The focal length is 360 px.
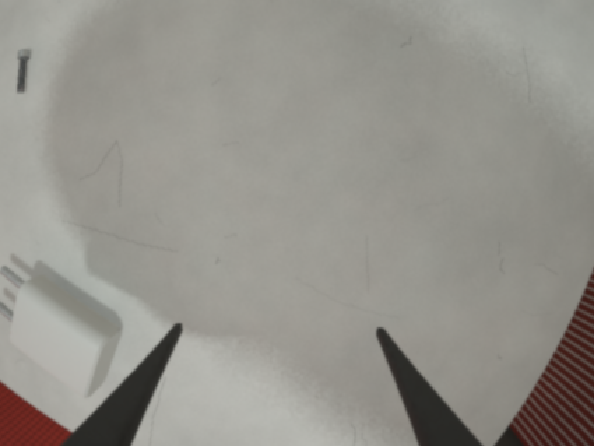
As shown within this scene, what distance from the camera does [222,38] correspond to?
11.8 centimetres

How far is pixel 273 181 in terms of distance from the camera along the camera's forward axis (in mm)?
124

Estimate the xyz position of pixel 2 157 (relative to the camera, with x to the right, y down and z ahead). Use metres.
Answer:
(-0.133, -0.030, 0.125)

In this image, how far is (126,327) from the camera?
0.131m

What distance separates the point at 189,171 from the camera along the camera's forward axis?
0.124m

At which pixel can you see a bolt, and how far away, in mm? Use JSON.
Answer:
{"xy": [23, 69], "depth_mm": 116}

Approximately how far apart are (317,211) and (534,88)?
102 mm

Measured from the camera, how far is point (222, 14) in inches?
4.62

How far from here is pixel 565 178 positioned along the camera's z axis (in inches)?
4.75

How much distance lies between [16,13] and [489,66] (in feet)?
0.700

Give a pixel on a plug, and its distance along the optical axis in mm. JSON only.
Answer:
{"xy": [60, 333], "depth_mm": 112}

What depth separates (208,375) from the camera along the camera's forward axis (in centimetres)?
13.2

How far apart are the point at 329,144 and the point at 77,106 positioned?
10.1cm

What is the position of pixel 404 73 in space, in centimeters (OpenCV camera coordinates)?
(3.9, -5.3, 11.8)

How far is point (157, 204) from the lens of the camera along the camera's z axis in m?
0.125
